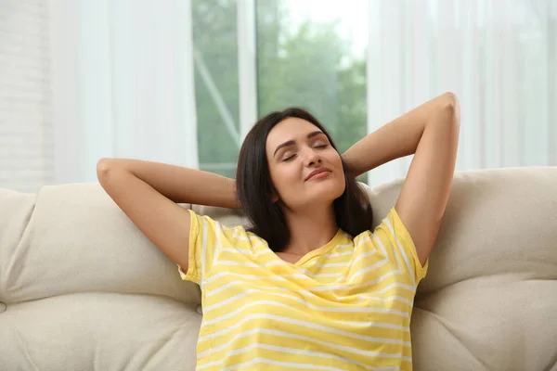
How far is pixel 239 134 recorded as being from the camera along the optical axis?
446 centimetres

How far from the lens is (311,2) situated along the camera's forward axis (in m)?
4.23

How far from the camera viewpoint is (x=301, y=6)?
4.26 metres

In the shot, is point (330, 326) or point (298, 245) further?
point (298, 245)

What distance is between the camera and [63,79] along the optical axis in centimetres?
421

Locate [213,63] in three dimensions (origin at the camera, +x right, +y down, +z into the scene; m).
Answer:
(-0.47, -0.88, 4.45)

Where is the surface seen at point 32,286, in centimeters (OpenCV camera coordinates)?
(-58, 24, 144)

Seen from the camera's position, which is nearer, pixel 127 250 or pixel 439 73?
pixel 127 250

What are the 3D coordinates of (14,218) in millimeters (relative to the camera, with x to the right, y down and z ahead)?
(-642, 80, 1491)

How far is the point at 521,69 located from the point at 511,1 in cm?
37

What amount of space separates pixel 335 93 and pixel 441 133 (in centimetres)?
285

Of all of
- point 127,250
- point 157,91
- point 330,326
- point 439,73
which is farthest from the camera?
point 157,91

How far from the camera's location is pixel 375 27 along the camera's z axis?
3529mm

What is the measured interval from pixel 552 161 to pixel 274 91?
1883 mm

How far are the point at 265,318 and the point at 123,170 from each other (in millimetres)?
510

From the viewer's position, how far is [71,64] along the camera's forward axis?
4.21 meters

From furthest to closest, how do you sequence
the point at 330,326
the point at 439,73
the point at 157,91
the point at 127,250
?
the point at 157,91 > the point at 439,73 > the point at 127,250 > the point at 330,326

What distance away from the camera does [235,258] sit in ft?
4.40

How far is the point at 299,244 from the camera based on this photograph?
145 cm

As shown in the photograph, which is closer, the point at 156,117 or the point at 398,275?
the point at 398,275

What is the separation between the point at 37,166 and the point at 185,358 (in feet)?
10.7

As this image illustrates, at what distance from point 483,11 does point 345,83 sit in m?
1.10

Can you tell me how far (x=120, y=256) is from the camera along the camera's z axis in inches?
56.6
